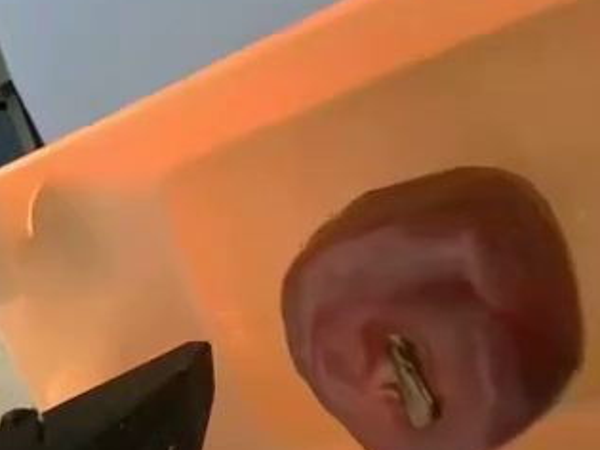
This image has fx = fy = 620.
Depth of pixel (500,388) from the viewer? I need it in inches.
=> Approximately 5 in.
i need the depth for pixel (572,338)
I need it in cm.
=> Somewhere near 13 cm.
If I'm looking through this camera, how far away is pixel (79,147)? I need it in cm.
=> 16 cm, roughly.
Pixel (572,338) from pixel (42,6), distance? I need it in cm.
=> approx 19 cm
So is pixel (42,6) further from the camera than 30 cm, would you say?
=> no
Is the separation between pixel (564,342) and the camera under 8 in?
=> yes
